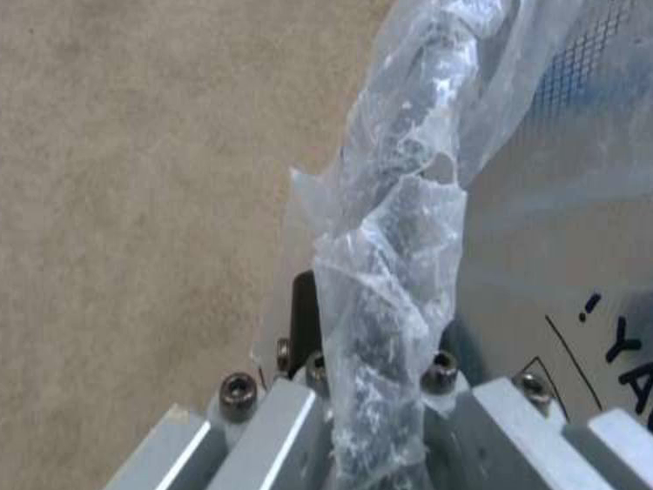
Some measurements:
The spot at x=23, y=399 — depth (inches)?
14.6 in.
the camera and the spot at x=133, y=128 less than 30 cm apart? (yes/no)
No.
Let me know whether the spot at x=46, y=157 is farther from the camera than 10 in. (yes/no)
Yes.
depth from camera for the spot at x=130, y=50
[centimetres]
53.2 cm.
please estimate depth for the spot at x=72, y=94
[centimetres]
49.6 cm.
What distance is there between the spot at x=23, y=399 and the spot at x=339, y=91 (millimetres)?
426 mm.
